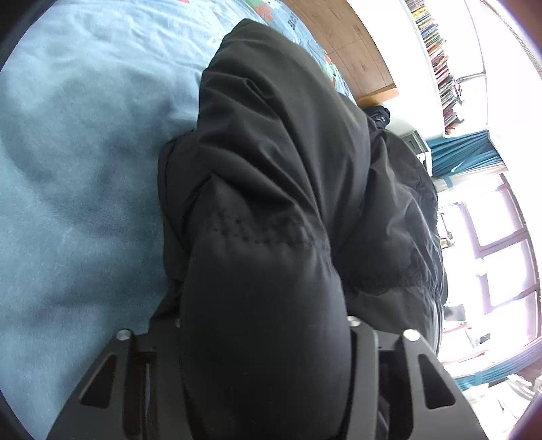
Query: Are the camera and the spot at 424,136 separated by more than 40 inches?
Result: Yes.
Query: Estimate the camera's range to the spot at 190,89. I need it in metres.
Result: 0.128 metres.
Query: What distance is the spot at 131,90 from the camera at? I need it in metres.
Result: 0.086 metres.
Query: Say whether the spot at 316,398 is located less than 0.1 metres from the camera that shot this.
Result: Yes.
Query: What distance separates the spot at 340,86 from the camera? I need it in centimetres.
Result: 89.5 centimetres.
